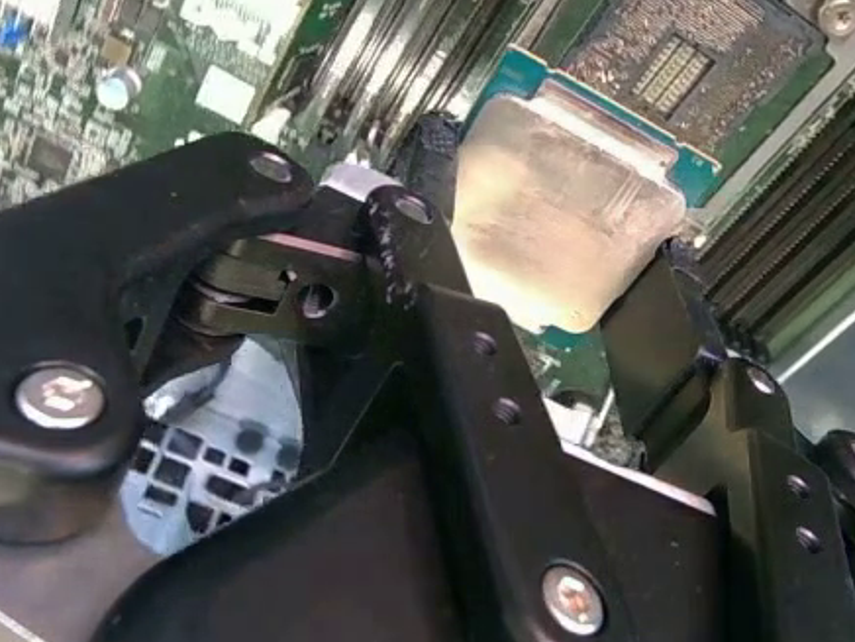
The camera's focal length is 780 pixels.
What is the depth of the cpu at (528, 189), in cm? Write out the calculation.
Actual size ≈ 4.3 cm
Edges: (458, 147), (648, 261)
Apparent size = √((648 - 458)² + (261 - 147)²) = 222 px
Distance = focal length · actual size / apparent size = 780 · 4.3 / 222 = 15.1 cm
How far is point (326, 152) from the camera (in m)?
0.20
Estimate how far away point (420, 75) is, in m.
0.20
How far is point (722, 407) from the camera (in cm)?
11.2
